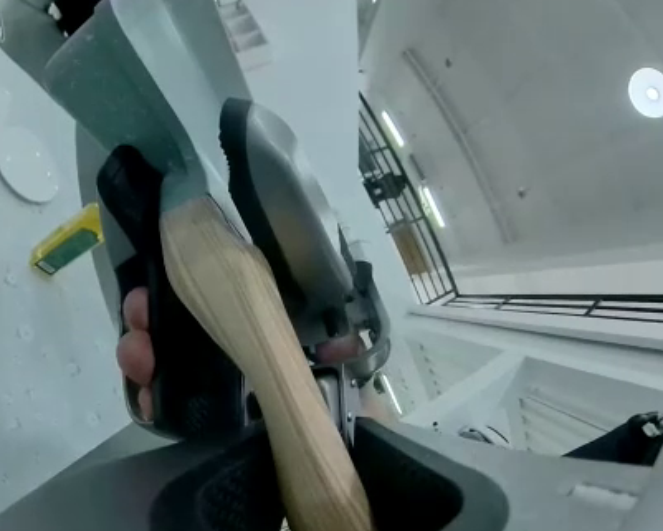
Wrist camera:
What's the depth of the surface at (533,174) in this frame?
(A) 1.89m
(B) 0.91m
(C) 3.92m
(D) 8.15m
(C)
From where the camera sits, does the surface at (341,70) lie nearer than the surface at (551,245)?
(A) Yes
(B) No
(A)
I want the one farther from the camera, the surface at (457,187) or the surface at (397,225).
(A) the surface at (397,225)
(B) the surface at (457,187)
(B)
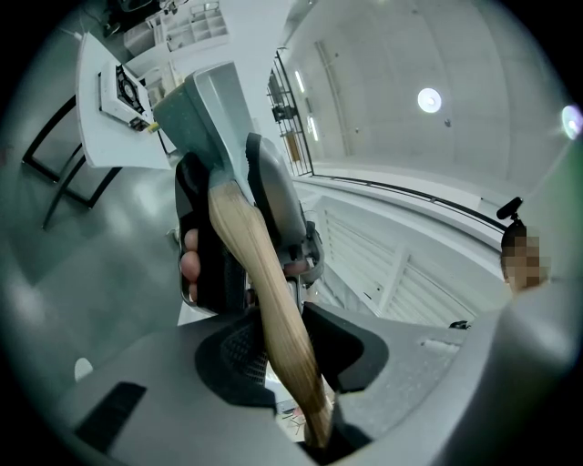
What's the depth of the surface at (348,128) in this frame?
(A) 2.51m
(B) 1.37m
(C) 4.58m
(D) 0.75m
(C)
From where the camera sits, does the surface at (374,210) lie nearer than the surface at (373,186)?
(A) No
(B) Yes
(B)
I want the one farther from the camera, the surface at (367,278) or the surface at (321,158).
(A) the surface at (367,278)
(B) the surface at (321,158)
(B)
